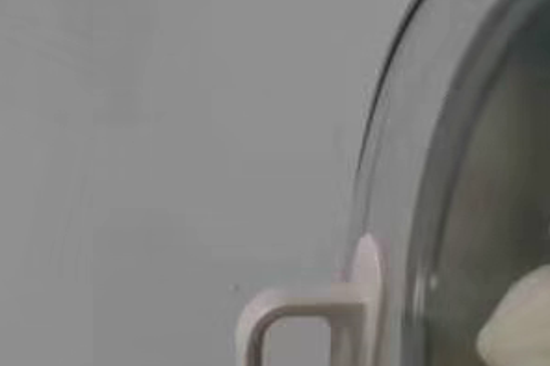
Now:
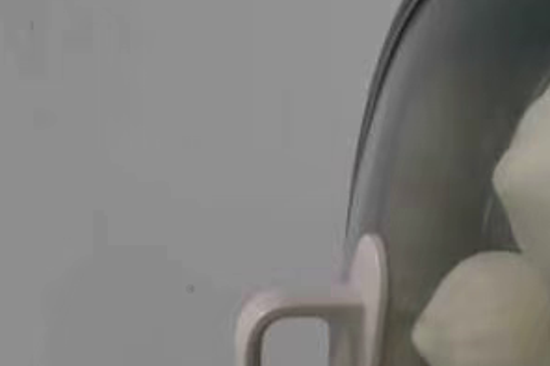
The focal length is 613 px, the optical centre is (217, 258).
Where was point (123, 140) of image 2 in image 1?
[180, 132]
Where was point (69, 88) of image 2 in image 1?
[129, 78]
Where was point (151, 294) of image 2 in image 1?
[201, 286]
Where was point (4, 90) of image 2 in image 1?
[65, 78]
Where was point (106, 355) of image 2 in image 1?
[154, 345]
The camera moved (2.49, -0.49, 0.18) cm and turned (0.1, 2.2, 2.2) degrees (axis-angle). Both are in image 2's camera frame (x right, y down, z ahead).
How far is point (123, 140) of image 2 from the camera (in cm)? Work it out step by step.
Match in image 1: (180, 132)
Lens distortion: small
With the camera's turn undone = (180, 132) rotated by (-0.1, -2.2, -2.2) degrees = (152, 135)
Disparity in x = 152 - 123 = 29 px
Pixels from centre = 152 - 217 = -65 px
Depth = (focal length * move right - pixels from centre * move ahead) / disparity = (613 * 2.49 - (-65) * 0.18) / 29 = (1526.37 - (-11.7)) / 29 = 1538.07 / 29 = 53.0 cm
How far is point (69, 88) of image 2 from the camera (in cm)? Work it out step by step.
Match in image 1: (129, 78)
Lens distortion: small
With the camera's turn undone = (129, 78) rotated by (-0.1, -2.2, -2.2) degrees = (98, 82)
Disparity in x = 98 - 69 = 29 px
Pixels from centre = 98 - 217 = -119 px
Depth = (focal length * move right - pixels from centre * move ahead) / disparity = (613 * 2.49 - (-119) * 0.18) / 29 = (1526.37 - (-21.42)) / 29 = 1547.79 / 29 = 53.4 cm
